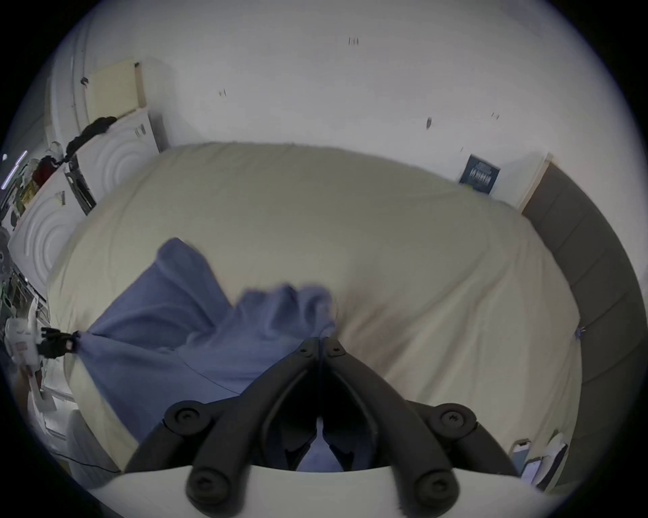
<question>Between pixel x=158, y=239 and pixel x=352, y=100, how much farther out is the latter?</question>
<answer>10.3 inches</answer>
<question>How much distance separates the camera from pixel x=283, y=94?</question>
<answer>25.0 inches</answer>
<question>Which sits closer to the camera, pixel x=266, y=293 or pixel x=271, y=139, in this frame?</question>
<answer>pixel x=266, y=293</answer>
<question>Q: distance between pixel x=463, y=382 and pixel x=266, y=293?</question>
<answer>13.2 inches</answer>
<question>Camera distance of pixel x=455, y=242?</question>
<answer>14.7 inches</answer>
<question>Let me know the depth of pixel x=463, y=382.</question>
<answer>7.8 inches</answer>
